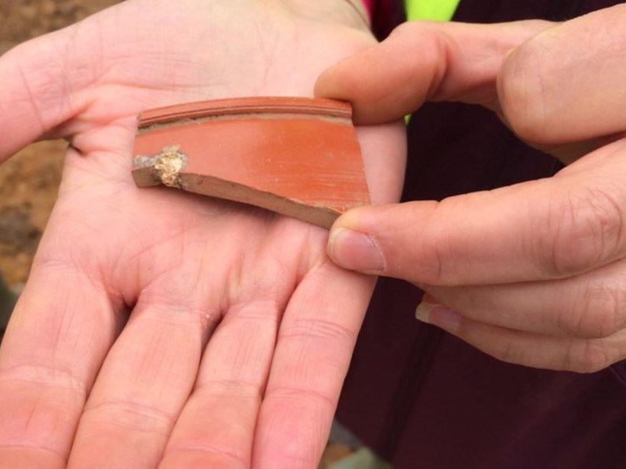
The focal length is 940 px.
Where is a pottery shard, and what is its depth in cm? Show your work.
Position in the image: (257, 154)
Edge pixels: (136, 140), (363, 167)
Size in pixels = √((363 - 136)² + (167 - 140)²) = 229 px
Actual size ≈ 6.3 cm
Depth = focal length · actual size / size in pixels = 940 · 6.3 / 229 = 25.9 cm
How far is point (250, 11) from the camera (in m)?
0.285
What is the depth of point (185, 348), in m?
0.232
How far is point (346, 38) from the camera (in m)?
0.288
